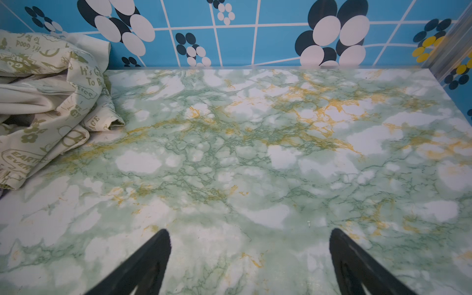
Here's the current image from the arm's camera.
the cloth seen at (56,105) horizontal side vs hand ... left
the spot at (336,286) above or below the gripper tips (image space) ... below
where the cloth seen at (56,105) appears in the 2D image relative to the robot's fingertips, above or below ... above
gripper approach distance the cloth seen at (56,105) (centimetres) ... 22
